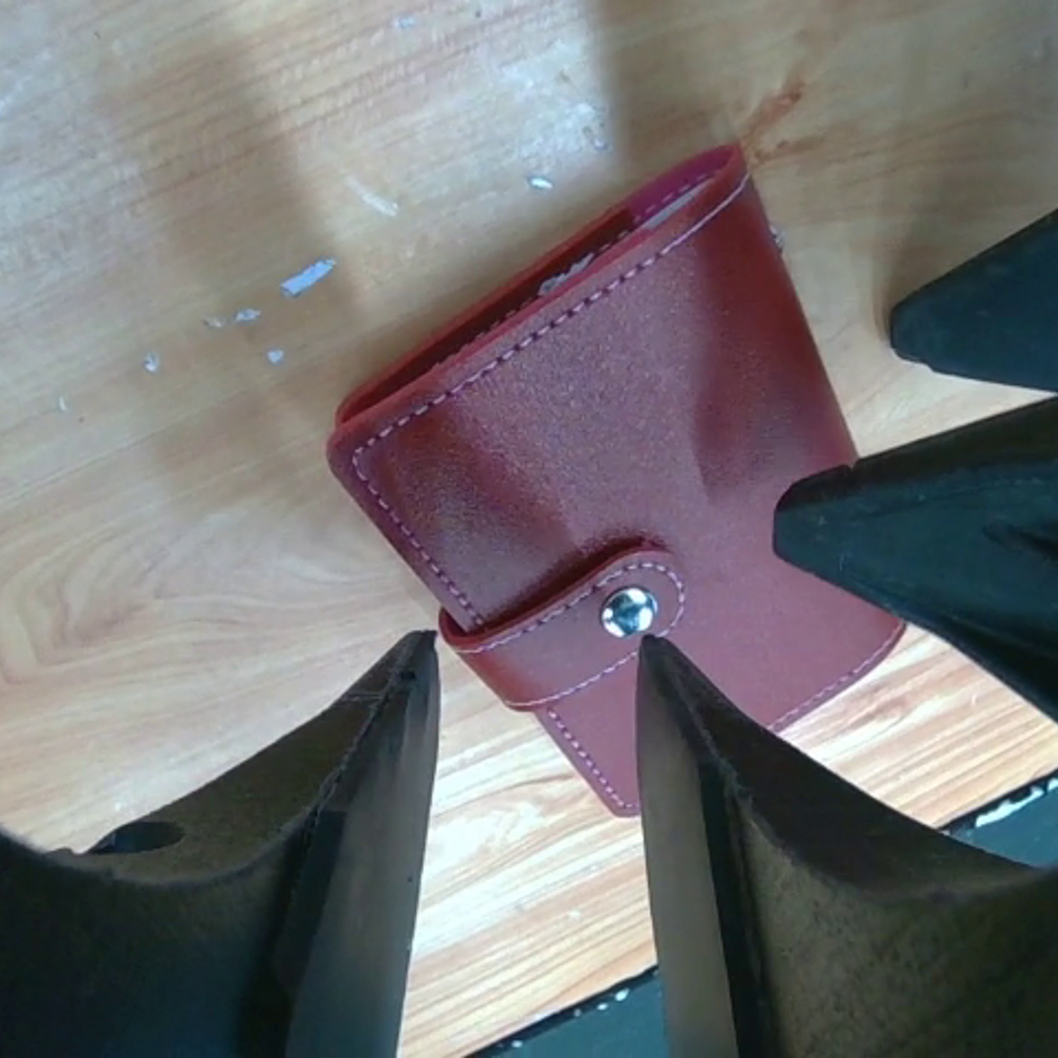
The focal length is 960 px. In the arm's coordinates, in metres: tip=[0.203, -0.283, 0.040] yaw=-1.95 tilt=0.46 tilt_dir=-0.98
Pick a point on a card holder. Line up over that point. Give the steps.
Card holder: pixel (569, 457)
Where the gripper would land: (519, 616)
Gap right in the image ≈ 0.009 m
Gap up in the image ≈ 0.026 m
Image right, in the arm's axes = (cos(yaw), sin(yaw)) = (cos(-1.95), sin(-1.95)) = (-0.370, -0.929)
Image up, in the arm's axes = (-sin(yaw), cos(yaw)) = (0.929, -0.370)
Move = gap right · image right + gap up · image up = 0.009 · (-0.370, -0.929) + 0.026 · (0.929, -0.370) = (0.021, -0.018) m
Target = tip + move = (0.203, -0.283) + (0.021, -0.018) = (0.224, -0.301) m
Distance to move = √(0.021² + (-0.018)²) = 0.028 m
Lined up before the move (within 0.02 m)? 0.028 ≥ 0.02, so no
